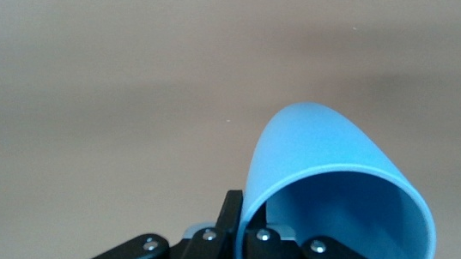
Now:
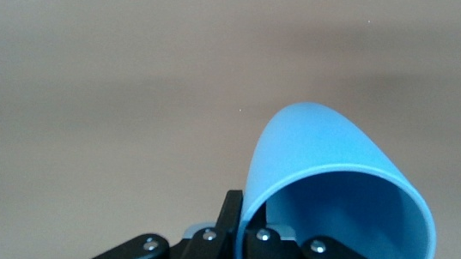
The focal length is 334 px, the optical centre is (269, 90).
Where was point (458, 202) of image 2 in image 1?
[454, 207]
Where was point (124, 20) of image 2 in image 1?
[107, 34]
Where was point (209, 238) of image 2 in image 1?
on the gripper
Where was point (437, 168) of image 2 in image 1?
[430, 173]
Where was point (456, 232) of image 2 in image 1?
[452, 238]
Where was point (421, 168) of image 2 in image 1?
[414, 174]
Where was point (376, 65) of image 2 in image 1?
[363, 72]
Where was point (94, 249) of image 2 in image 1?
out of view
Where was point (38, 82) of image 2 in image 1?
[24, 99]
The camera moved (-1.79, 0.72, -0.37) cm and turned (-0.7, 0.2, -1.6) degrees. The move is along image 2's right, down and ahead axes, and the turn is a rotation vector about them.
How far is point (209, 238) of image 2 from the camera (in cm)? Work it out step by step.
In image 1: it moves with the camera, so can't triangulate
Depth ≈ 11.5 cm
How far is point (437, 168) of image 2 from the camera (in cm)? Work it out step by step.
In image 1: (430, 173)
Lens distortion: small
Corrected for the turn = (430, 173) rotated by (0.7, -0.2, 1.6) degrees = (426, 173)
Disparity in x = 426 - 437 = -11 px
Pixels from centre = 426 - 269 = 157 px
Depth = (focal length * move right - pixels from centre * move ahead) / disparity = (334 * (-1.79) - 157 * (-0.37)) / (-11) = (-597.86 - (-58.09)) / (-11) = -539.77 / (-11) = 49.1 cm
